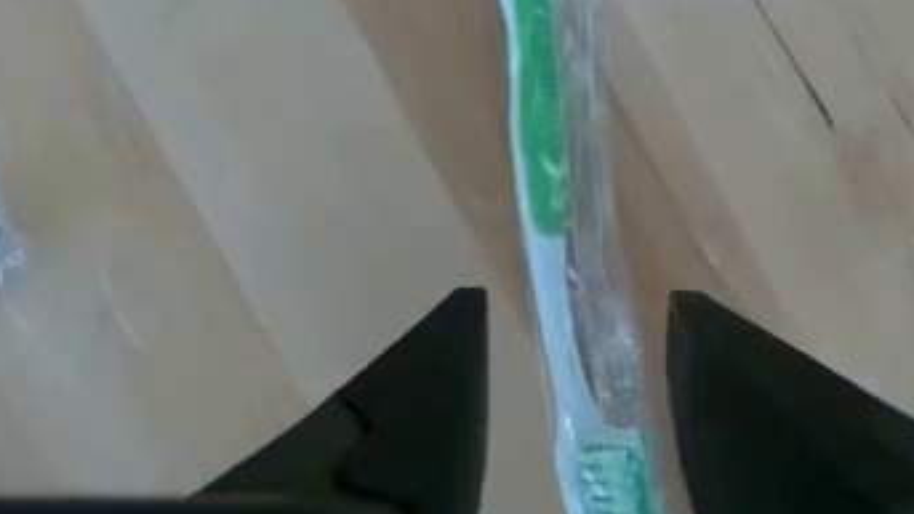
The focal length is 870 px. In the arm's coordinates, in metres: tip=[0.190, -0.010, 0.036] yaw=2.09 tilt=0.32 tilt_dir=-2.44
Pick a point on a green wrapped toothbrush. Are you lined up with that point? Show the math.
Green wrapped toothbrush: pixel (547, 201)
Spot straight below the gripper: (570, 265)
Offset right in the picture ≈ -0.005 m
Offset up in the picture ≈ 0.012 m
Picture right, in the arm's axes = (cos(yaw), sin(yaw)) = (cos(2.09), sin(2.09)) = (-0.496, 0.868)
Picture up, in the arm's axes = (-sin(yaw), cos(yaw)) = (-0.868, -0.496)
Move = offset right × picture right + offset up × picture up = -0.005 × (-0.496, 0.868) + 0.012 × (-0.868, -0.496) = (-0.008, -0.010) m
Target = tip + move = (0.190, -0.010) + (-0.008, -0.010) = (0.182, -0.020) m
Distance to move = √((-0.008)² + (-0.010)²) = 0.013 m
Lined up (within 0.02 m)? 0.013 < 0.02, so yes
